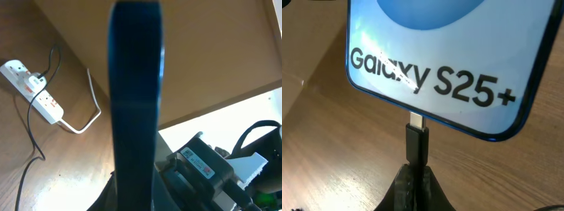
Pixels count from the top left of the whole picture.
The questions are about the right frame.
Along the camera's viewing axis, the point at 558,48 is 394 mm out.
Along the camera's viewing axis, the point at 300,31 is 714 mm out.
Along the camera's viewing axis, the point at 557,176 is 317 mm out.
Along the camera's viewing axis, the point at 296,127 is 696 mm out.
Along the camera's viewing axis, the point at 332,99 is 663 mm out.
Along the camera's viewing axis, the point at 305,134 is 656 mm out.
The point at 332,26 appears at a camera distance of 790 mm.
